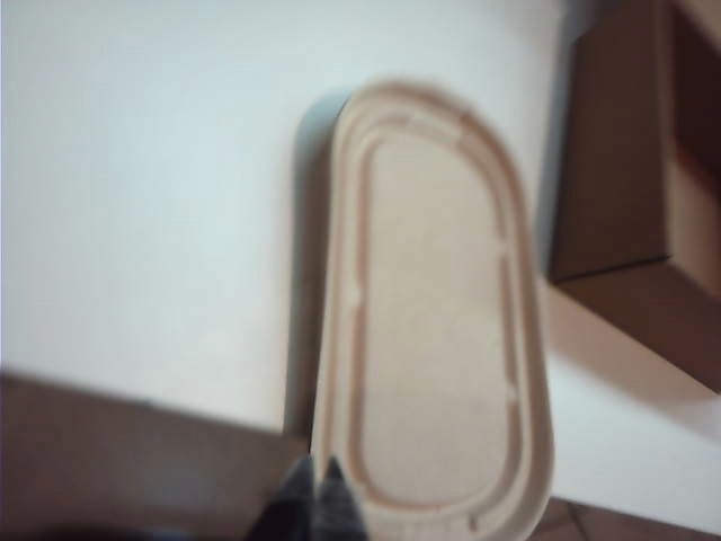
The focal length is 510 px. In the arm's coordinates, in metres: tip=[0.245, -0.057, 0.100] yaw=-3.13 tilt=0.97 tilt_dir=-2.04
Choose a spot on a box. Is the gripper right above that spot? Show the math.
Box: pixel (637, 242)
Spot straight below the gripper: (194, 458)
Error right in the picture ≈ 0.188 m
Error up in the picture ≈ 0.101 m
Picture right, in the arm's axes = (cos(yaw), sin(yaw)) = (cos(-3.13), sin(-3.13)) = (-1.000, -0.012)
Picture up, in the arm's axes = (-sin(yaw), cos(yaw)) = (0.012, -1.000)
Move = error right × picture right + error up × picture up = 0.188 × (-1.000, -0.012) + 0.101 × (0.012, -1.000) = (-0.187, -0.103) m
New position = tip + move = (0.245, -0.057) + (-0.187, -0.103) = (0.058, -0.160) m
Distance to move = √((-0.187)² + (-0.103)²) = 0.213 m
Lined up (within 0.02 m)? 0.213 ≥ 0.02, so no
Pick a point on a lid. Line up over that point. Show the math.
Lid: pixel (432, 405)
Spot straight below the gripper: (194, 458)
Error right in the picture ≈ 0.093 m
Error up in the picture ≈ 0.020 m
Picture right, in the arm's axes = (cos(yaw), sin(yaw)) = (cos(-3.13), sin(-3.13)) = (-1.000, -0.012)
Picture up, in the arm's axes = (-sin(yaw), cos(yaw)) = (0.012, -1.000)
Move = error right × picture right + error up × picture up = 0.093 × (-1.000, -0.012) + 0.020 × (0.012, -1.000) = (-0.093, -0.021) m
New position = tip + move = (0.245, -0.057) + (-0.093, -0.021) = (0.152, -0.078) m
Distance to move = √((-0.093)² + (-0.021)²) = 0.095 m
Lined up to begin with (within 0.02 m)? 0.095 ≥ 0.02, so no
